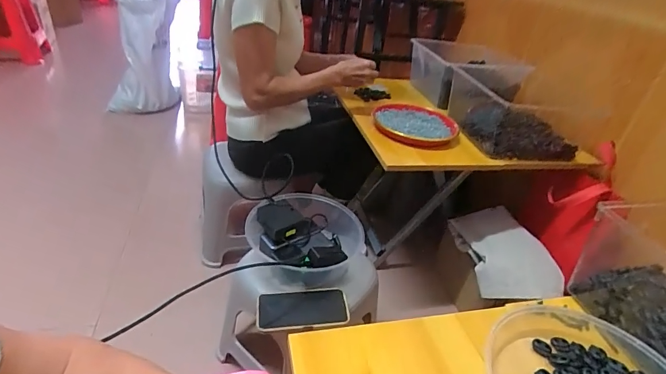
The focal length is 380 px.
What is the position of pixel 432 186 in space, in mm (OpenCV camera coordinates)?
(369, -1, 1414)

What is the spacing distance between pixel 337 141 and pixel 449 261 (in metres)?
0.566

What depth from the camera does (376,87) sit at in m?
1.274

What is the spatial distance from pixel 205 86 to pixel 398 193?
1.225 metres

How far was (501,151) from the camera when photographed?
913 mm

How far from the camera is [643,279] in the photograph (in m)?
0.532

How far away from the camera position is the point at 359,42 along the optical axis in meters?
2.418

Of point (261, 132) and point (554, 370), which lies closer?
point (554, 370)

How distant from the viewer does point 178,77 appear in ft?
7.092

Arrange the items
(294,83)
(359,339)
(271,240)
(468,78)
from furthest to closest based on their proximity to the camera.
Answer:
(468,78) > (294,83) > (271,240) > (359,339)

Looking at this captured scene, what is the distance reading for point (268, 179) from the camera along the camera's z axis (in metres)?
1.081

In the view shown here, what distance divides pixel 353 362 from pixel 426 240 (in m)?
0.904

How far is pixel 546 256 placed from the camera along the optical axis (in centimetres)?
90.4

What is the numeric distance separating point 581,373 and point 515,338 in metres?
0.073

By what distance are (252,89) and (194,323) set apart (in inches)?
28.02

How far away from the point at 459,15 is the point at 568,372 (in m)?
1.591

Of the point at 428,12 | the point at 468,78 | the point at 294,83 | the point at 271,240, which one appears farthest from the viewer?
the point at 428,12

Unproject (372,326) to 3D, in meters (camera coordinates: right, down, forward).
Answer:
(0.047, 0.165, 0.450)

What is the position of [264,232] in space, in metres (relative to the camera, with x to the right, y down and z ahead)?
(-0.142, 0.095, 0.794)

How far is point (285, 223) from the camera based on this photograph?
0.782m

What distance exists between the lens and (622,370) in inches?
17.01

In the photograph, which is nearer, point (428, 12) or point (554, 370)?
point (554, 370)

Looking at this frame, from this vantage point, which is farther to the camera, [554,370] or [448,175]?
[448,175]
